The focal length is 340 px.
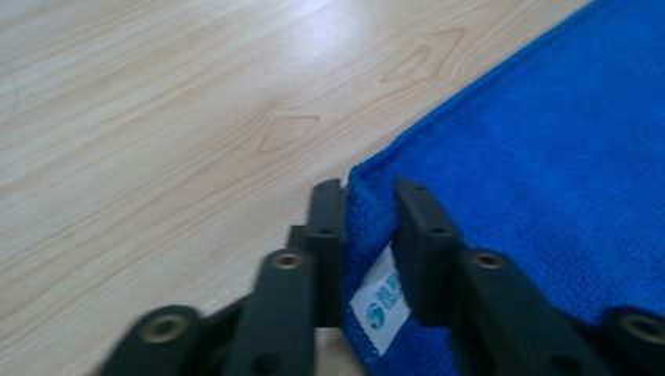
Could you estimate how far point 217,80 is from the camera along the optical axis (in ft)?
0.548

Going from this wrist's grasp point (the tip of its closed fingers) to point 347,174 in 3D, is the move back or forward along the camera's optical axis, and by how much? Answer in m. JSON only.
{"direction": "forward", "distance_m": 0.028}

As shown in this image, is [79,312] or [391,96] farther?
[391,96]

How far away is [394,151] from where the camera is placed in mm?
133

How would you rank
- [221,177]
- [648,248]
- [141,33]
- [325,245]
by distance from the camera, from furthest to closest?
1. [141,33]
2. [221,177]
3. [648,248]
4. [325,245]

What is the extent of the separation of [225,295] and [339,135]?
0.262 feet

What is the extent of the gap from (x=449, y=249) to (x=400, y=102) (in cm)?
10.1

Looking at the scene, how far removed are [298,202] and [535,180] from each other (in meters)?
0.088

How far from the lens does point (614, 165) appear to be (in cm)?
12.7

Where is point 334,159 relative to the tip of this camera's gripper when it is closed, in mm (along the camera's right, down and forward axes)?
(-9, -20, 32)

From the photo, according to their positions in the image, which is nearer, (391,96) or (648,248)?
(648,248)

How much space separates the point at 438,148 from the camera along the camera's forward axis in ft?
0.444

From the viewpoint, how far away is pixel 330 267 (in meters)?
0.075

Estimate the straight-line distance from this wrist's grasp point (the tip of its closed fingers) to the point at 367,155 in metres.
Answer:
0.038

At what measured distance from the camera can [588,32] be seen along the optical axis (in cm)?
18.0

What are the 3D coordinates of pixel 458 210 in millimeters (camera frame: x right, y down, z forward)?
(43, 8, 115)

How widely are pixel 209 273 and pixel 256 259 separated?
17 millimetres

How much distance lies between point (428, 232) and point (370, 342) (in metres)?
0.035

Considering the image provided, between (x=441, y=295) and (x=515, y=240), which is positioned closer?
(x=441, y=295)

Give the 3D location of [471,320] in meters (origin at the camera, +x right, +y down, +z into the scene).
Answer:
(0.026, 0.025, 0.064)

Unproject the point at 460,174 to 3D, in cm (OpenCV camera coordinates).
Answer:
(4.7, -0.5, 12.6)

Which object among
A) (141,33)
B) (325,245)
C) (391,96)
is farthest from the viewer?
(141,33)

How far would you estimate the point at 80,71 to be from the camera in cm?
17.1

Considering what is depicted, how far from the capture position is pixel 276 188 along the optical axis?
0.454 ft

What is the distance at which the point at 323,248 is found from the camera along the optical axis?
75mm

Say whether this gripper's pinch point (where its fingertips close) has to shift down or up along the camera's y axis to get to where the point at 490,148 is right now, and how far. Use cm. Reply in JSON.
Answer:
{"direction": "up", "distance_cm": 2.3}

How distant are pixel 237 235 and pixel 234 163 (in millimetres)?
33
